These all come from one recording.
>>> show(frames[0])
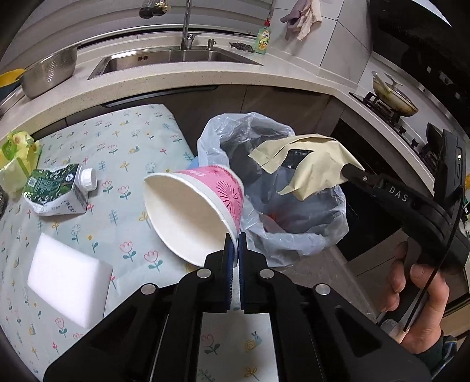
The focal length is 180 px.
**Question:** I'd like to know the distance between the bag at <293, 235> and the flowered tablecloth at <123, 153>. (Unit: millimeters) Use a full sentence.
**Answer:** distance from the bag at <293, 235> to the flowered tablecloth at <123, 153> is roughly 267 mm

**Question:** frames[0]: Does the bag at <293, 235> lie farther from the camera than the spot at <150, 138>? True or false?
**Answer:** False

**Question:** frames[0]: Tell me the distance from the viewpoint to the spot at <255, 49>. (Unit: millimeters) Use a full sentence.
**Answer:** The distance from the camera to the spot at <255, 49> is 770 mm.

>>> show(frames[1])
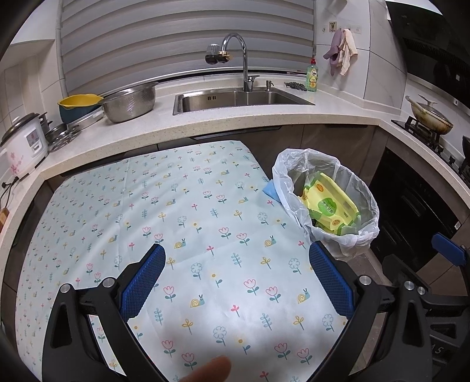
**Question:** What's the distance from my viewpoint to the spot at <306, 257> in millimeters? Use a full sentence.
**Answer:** The spot at <306, 257> is at a depth of 238 mm.

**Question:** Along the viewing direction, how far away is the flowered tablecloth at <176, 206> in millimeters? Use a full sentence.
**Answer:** The flowered tablecloth at <176, 206> is at a depth of 326 mm.

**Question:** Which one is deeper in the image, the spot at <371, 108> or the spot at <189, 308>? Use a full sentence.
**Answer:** Of the spot at <189, 308> and the spot at <371, 108>, the camera is farther from the spot at <371, 108>.

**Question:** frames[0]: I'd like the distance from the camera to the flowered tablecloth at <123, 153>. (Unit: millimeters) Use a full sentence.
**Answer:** Measured from the camera, the flowered tablecloth at <123, 153> is 237 mm away.

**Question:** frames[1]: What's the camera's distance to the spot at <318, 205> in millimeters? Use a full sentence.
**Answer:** The spot at <318, 205> appears at a camera distance of 390 mm.

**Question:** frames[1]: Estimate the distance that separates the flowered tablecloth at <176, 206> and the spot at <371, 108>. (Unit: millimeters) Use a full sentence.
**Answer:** The distance from the flowered tablecloth at <176, 206> to the spot at <371, 108> is 1125 mm.

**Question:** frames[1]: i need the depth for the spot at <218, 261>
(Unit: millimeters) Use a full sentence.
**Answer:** The spot at <218, 261> has a depth from the camera of 241 mm.

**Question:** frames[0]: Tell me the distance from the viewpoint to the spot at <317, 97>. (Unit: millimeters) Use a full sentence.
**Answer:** From the lens, the spot at <317, 97> is about 669 mm away.

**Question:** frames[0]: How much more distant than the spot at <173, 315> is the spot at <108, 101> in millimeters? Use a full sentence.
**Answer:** The difference in camera distance, the spot at <108, 101> minus the spot at <173, 315>, is 238 mm.

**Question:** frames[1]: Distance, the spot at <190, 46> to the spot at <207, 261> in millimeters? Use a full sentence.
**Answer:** The segment joining the spot at <190, 46> and the spot at <207, 261> has a length of 1066 mm.

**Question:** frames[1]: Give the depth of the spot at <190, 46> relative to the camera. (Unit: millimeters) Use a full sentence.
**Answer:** The spot at <190, 46> sits 752 mm from the camera.

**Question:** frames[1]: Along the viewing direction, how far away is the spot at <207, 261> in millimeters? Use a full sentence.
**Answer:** Along the camera's viewing axis, the spot at <207, 261> is 243 mm out.

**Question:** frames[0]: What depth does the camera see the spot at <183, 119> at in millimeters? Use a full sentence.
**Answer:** The z-distance from the camera to the spot at <183, 119> is 459 mm.

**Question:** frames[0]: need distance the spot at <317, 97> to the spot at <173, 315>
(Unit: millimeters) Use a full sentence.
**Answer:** The estimated distance from the spot at <173, 315> to the spot at <317, 97> is 864 mm.

